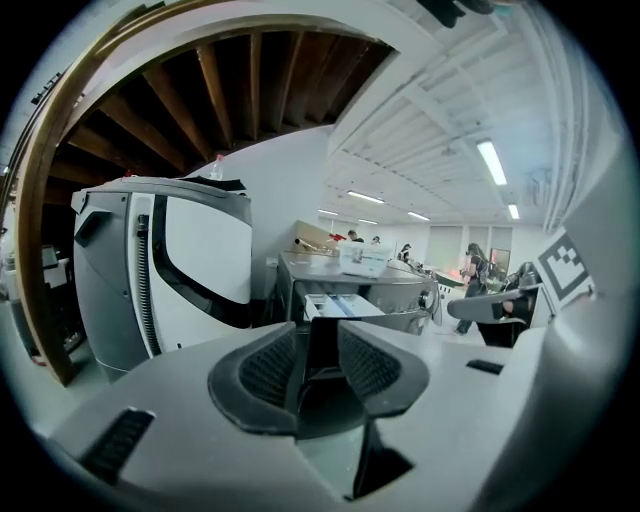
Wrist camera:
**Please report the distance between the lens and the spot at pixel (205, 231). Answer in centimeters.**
~35.3 cm

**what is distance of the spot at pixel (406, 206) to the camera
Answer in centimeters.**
~493.9 cm

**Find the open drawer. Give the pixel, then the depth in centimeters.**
(335, 304), 35.2 cm

